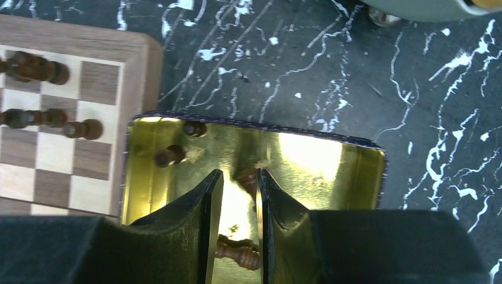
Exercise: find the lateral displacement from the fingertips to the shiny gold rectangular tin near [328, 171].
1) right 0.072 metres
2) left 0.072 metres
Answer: 1
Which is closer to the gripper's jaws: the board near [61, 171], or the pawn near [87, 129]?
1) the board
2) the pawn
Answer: 2
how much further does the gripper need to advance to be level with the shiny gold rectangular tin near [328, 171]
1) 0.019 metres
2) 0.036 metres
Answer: 2
